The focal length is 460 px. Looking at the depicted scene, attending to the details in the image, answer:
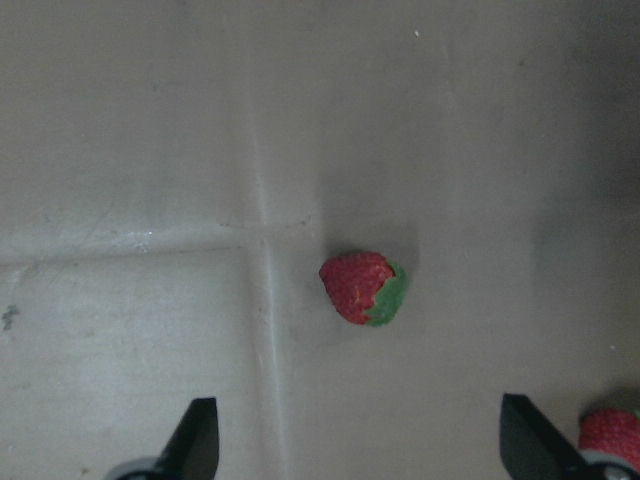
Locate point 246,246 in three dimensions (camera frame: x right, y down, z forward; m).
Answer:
(-0.030, 0.002, 0.186)

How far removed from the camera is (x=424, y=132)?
0.180 m

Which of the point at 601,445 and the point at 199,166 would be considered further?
the point at 601,445

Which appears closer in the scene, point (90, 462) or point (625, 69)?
point (625, 69)

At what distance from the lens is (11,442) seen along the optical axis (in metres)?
0.197

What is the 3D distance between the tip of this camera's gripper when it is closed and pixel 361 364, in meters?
0.035

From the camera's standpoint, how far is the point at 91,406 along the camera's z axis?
195mm

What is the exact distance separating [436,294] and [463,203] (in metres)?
0.038

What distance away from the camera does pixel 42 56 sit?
0.172 m

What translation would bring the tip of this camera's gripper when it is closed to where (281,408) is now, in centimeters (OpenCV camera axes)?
(-2.9, 1.3, 3.6)

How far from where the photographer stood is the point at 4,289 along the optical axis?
18.7cm

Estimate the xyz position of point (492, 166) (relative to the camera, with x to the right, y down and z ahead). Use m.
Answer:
(0.067, -0.030, 0.183)

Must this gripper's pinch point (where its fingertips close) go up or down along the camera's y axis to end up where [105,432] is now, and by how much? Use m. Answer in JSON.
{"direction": "down", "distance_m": 0.023}

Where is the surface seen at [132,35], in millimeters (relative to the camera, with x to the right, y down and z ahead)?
(-70, -76, 171)

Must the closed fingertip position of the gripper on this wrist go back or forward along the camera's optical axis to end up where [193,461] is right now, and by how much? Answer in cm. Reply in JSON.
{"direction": "back", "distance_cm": 4.2}

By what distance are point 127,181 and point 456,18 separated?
140 mm

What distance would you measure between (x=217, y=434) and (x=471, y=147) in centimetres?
13.8

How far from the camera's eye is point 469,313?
0.192m

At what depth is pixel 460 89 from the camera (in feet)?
0.581

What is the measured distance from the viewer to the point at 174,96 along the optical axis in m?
0.176

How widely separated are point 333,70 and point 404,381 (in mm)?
129

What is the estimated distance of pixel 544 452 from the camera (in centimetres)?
11.7

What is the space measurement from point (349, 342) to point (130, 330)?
3.55 inches

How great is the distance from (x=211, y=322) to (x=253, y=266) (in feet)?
0.096
